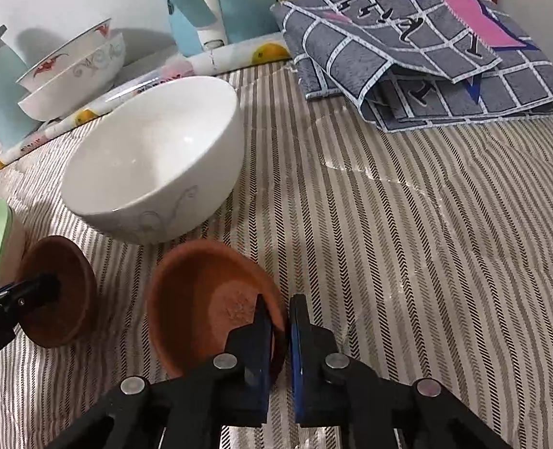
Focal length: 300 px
Q: camera distance: the folded grey checked cloth located at 420,49 less than the point at 125,370? Answer in JSON.
A: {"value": false}
Q: how far away is the striped quilted bed located at 444,237 from the folded grey checked cloth located at 420,49
In millimetres, please. Answer in JSON.
A: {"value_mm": 172}
Q: What's the camera's distance to the reddish-brown saucer located at 208,304? In millimetres, please. Answer in JSON.
A: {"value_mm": 124}
Q: Which sits closer to the camera, the striped quilted bed located at 444,237 or the point at 490,54, in this frame? Answer in JSON.
A: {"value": "striped quilted bed located at 444,237"}
